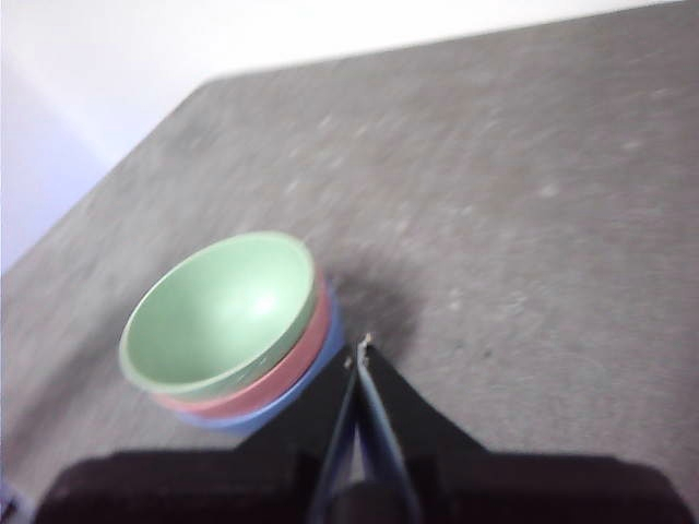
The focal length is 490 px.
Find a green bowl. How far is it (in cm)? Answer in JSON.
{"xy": [216, 322], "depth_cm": 42.4}
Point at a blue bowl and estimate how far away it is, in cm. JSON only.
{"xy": [244, 425], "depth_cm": 32.9}
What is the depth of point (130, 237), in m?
0.69
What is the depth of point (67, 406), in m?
0.51
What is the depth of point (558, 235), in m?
0.43
